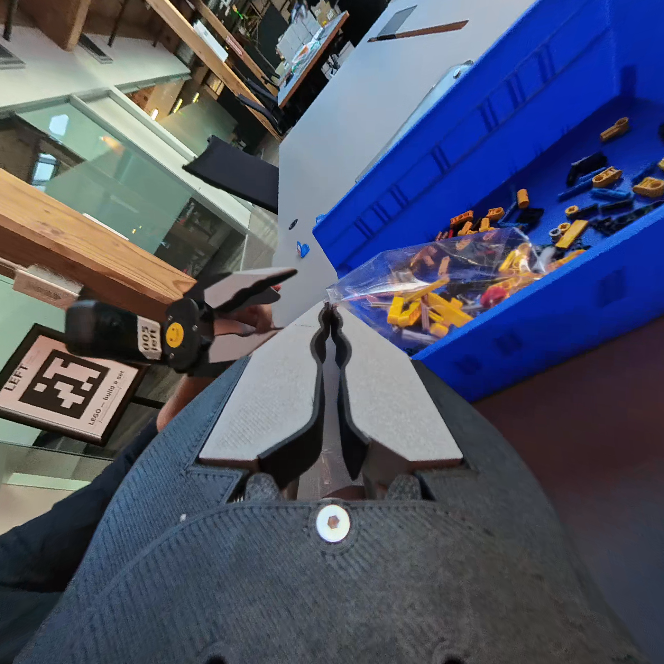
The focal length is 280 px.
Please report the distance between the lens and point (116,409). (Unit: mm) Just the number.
796
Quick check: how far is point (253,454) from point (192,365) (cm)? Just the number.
23.8
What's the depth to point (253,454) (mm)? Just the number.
65
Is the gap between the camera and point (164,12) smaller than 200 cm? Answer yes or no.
No.
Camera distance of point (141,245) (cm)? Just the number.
330.5
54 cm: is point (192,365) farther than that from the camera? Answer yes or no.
No.
